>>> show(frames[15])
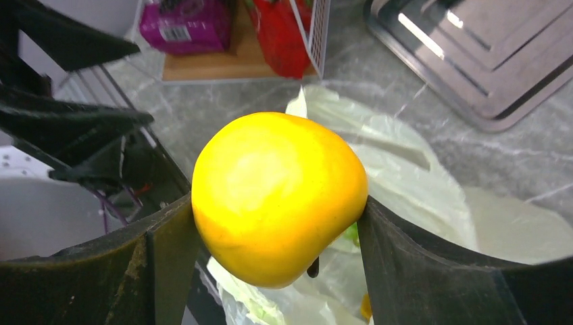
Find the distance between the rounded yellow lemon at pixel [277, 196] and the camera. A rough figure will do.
102 millimetres.
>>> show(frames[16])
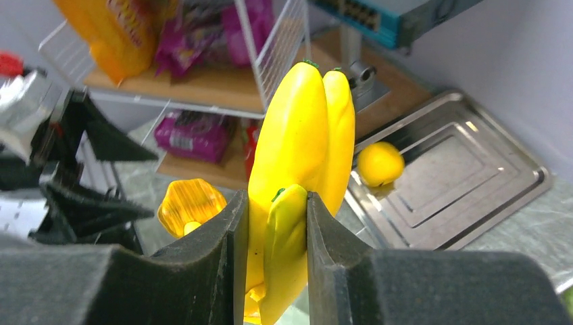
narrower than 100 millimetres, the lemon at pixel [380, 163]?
Yep.
